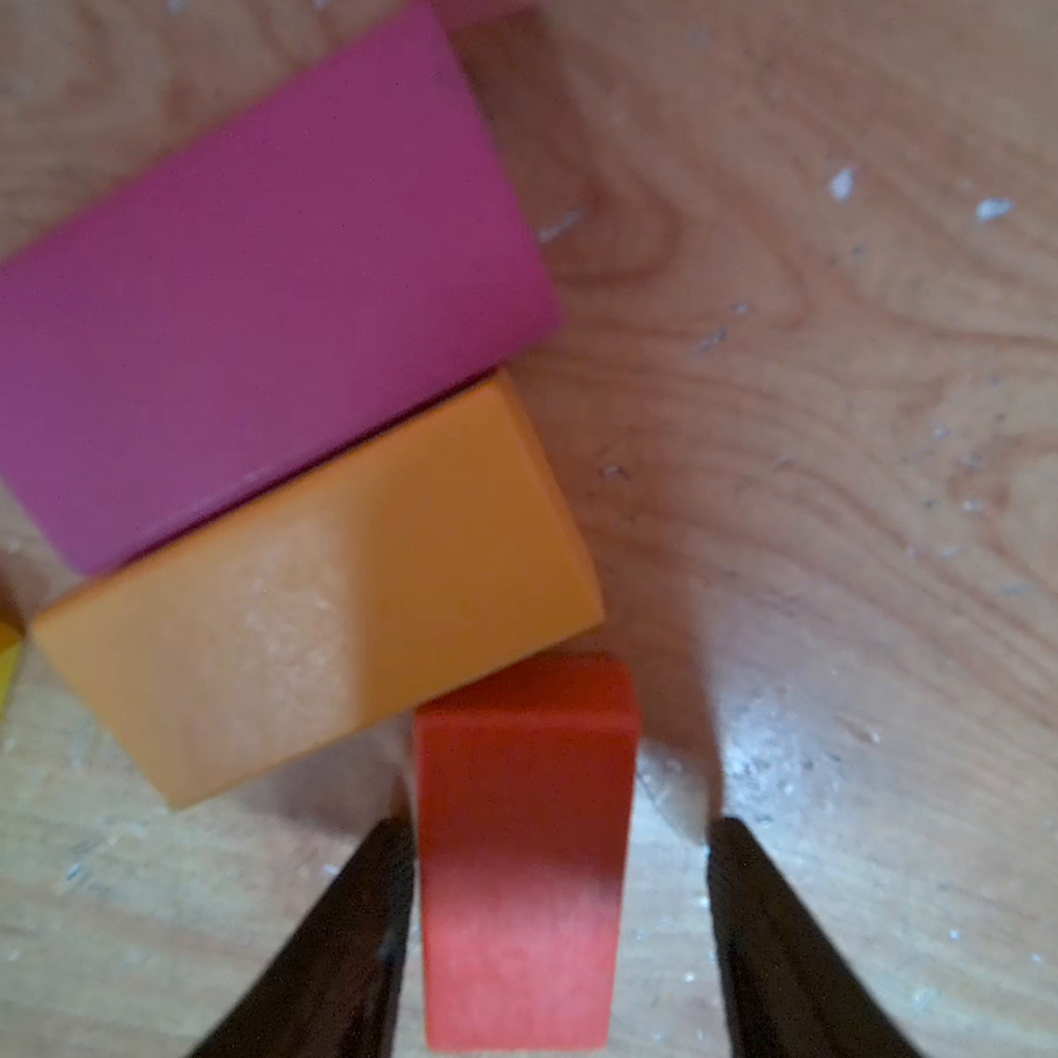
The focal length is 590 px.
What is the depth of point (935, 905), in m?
0.104
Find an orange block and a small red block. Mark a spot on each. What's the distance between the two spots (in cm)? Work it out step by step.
Orange block: pixel (323, 587), depth ≈ 6.7 cm
Small red block: pixel (523, 852), depth ≈ 8.0 cm
Gap across the image ≈ 4.1 cm
Depth gap = 8.0 - 6.7 = 1.3 cm
Total distance = √(gap across the image² + depth gap²) = √(4.1² + 1.3²) = 4.3 cm
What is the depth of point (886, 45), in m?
0.065
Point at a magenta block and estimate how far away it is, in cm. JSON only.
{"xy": [230, 293], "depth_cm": 5.7}
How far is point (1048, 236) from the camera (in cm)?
7.1
